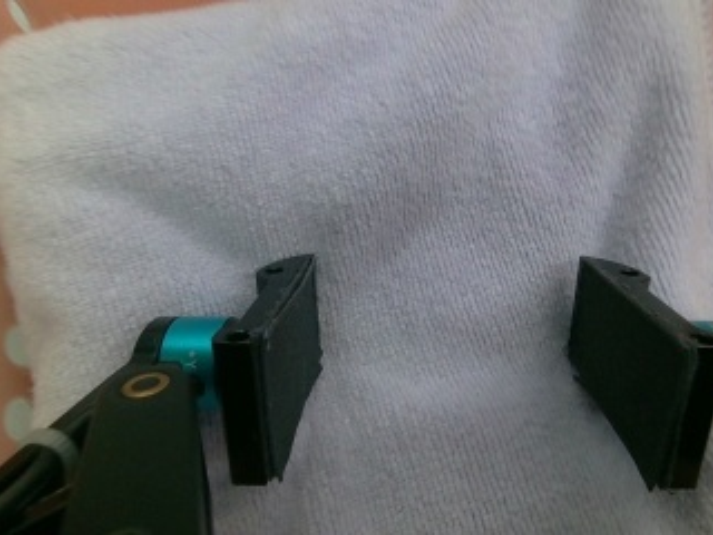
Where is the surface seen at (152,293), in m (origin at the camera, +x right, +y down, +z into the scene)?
(-0.041, 0.005, 0.102)

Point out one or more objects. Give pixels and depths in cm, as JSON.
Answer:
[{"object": "towel", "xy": [428, 157], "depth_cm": 11.9}]

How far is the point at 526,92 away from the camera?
0.412ft

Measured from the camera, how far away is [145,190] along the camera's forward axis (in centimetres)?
11.2

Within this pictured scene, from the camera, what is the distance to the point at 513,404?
10.5 cm

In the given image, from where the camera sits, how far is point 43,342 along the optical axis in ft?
0.33

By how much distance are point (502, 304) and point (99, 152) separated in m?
0.10

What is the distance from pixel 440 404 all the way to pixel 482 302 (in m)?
0.03

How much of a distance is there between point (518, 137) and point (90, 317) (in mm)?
105

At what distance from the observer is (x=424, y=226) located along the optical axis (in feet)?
0.40

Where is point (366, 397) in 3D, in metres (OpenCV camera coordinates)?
(0.002, 0.029, 0.109)

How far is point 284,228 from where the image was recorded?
11.4 cm

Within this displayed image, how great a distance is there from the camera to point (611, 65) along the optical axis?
122 millimetres

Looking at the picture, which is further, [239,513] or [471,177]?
[471,177]

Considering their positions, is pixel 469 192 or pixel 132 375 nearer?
pixel 132 375

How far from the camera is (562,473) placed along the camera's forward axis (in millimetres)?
93

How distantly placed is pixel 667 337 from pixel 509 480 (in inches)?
1.67

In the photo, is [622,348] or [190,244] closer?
[622,348]
